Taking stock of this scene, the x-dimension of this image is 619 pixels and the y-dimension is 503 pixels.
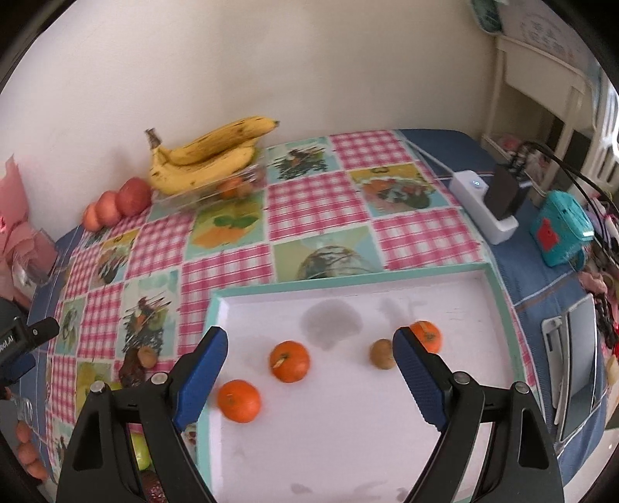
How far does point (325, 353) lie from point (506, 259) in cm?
25.5

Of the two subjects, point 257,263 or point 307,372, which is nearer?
point 307,372

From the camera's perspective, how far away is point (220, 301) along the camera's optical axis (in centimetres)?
23.7

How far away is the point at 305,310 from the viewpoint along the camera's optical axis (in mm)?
235

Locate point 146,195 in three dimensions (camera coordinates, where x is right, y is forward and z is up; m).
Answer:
(-0.326, 0.383, 0.141)

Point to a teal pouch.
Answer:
(563, 228)

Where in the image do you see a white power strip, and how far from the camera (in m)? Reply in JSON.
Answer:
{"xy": [483, 209], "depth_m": 0.243}

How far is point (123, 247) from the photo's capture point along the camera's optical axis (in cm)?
33.8

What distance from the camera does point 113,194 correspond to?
1.197 ft

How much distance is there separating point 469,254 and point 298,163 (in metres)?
0.301

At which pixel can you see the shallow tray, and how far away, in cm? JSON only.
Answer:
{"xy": [217, 305], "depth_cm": 22.9}

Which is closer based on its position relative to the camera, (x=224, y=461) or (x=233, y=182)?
(x=224, y=461)

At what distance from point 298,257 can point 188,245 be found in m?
0.162

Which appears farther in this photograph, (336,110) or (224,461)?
(336,110)

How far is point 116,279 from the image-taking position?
0.300 metres

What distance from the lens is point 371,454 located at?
151 millimetres

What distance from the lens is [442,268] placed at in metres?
0.208

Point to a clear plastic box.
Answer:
[217, 193]

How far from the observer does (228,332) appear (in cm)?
23.3

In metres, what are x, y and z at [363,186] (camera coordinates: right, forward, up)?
(0.080, 0.322, 0.114)

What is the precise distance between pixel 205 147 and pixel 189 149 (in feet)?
0.087

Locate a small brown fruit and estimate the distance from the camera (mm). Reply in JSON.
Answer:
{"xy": [382, 353], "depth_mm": 180}
